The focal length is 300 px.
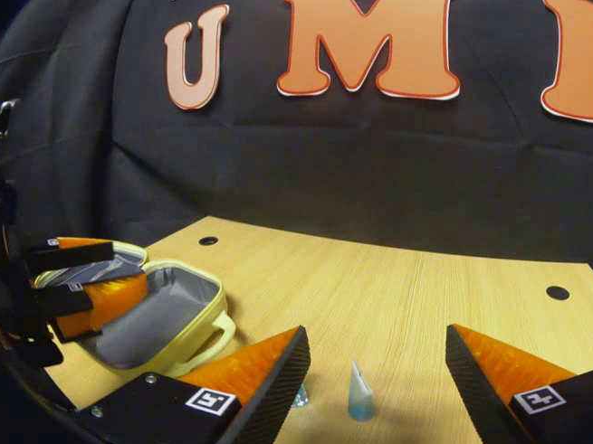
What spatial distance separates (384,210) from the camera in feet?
1.99

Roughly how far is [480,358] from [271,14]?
0.72 m

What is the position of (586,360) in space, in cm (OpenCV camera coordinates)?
(41.5, 27.0, 22.7)

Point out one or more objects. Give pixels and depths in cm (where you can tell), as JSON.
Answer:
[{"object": "small bottle", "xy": [301, 395]}, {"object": "tube", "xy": [359, 393], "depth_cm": 25.2}]

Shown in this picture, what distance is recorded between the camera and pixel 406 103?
45.7 centimetres

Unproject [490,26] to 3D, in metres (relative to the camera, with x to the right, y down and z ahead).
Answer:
(0.302, -0.386, 0.305)

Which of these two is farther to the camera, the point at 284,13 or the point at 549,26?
the point at 284,13

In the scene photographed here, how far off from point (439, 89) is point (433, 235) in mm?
351

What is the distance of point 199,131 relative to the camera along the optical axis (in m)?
0.73

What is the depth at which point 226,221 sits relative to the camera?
0.89m

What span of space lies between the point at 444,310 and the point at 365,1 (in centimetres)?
67.6

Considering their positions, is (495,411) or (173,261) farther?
(173,261)

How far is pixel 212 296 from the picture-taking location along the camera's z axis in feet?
1.69

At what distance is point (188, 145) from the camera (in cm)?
77.8

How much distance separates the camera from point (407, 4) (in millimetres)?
355

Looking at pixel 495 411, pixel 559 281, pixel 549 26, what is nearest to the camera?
pixel 495 411

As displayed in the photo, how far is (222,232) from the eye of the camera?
0.82 m

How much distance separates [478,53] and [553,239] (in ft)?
1.54
